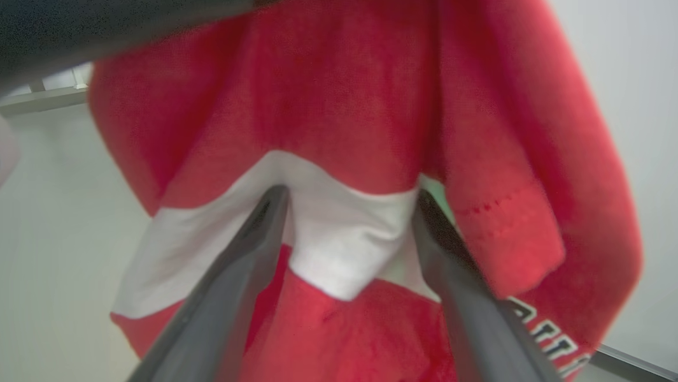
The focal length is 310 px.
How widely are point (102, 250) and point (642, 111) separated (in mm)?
1108

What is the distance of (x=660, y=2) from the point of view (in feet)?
1.116

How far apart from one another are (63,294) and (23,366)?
0.535 ft

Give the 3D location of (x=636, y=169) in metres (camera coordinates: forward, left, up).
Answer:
(0.423, -0.437, 0.031)

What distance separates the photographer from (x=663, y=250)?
1.450ft

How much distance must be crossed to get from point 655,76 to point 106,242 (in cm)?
110.0

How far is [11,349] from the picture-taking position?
604mm

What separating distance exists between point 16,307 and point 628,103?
1.210m

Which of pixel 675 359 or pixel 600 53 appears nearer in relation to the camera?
pixel 600 53

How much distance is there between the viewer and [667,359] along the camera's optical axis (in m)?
0.498

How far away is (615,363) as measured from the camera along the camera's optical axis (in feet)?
1.919

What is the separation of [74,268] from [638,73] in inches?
45.90

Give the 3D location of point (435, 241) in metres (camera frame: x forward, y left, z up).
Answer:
(0.081, -0.025, -0.013)

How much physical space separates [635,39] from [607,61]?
3.8 cm

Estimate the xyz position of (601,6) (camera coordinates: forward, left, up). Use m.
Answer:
(0.375, -0.349, 0.244)

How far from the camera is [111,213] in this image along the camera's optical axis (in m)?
0.735

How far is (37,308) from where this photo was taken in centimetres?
67.6

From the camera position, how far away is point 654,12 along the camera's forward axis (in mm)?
347

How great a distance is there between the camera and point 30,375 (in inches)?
22.25
